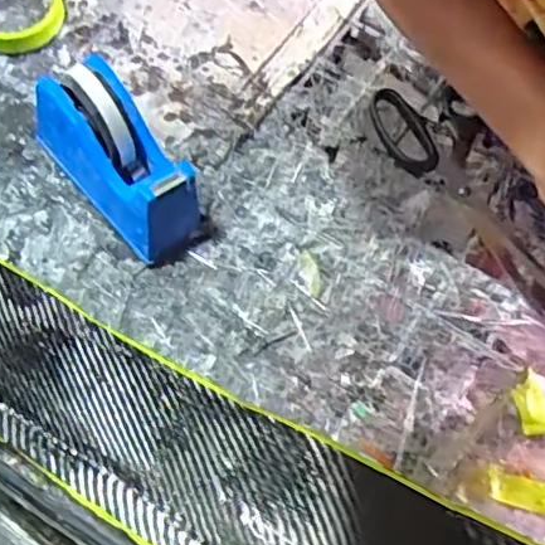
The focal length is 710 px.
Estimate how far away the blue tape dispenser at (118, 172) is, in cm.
56.5
